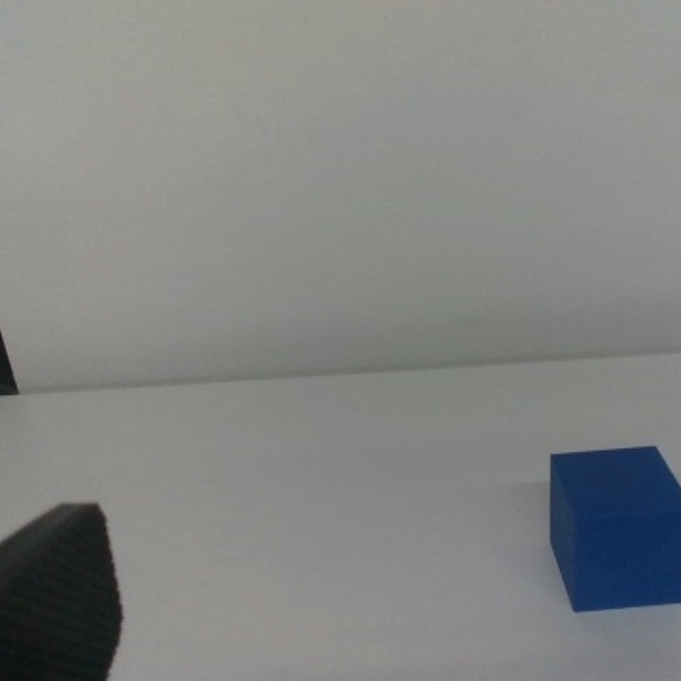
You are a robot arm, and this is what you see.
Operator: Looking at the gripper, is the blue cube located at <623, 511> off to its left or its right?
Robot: The blue cube located at <623, 511>? right.
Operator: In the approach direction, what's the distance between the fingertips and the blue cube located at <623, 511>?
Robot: Roughly 20 centimetres.
